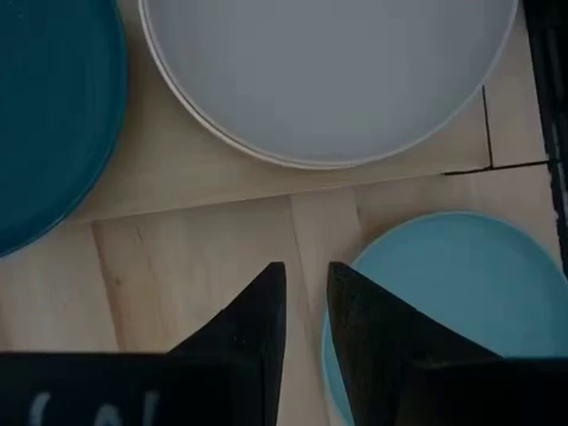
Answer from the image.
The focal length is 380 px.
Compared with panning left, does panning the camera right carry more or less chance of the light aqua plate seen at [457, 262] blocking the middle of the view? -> more
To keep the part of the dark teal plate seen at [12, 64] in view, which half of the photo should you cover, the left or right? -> right
